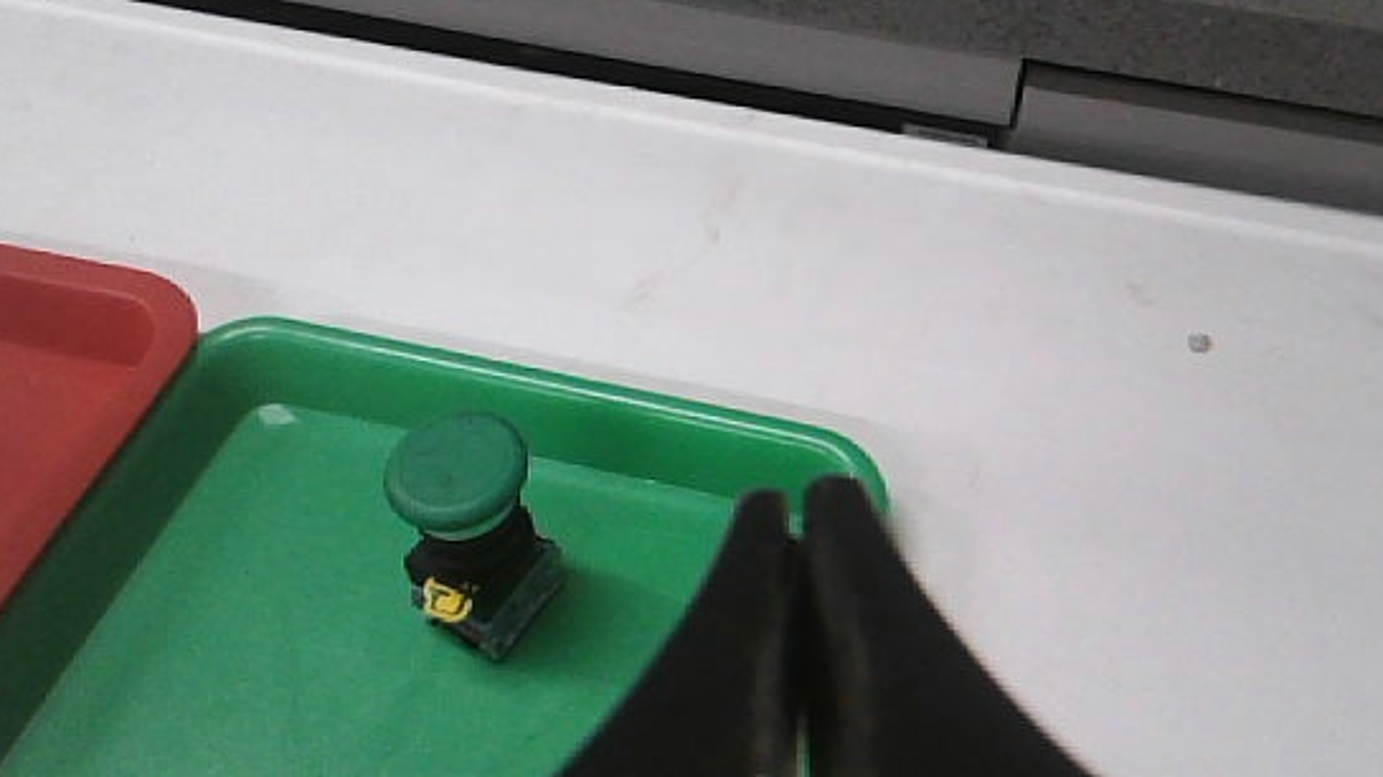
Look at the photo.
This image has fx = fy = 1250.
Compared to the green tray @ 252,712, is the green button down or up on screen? up
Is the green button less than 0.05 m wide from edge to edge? yes
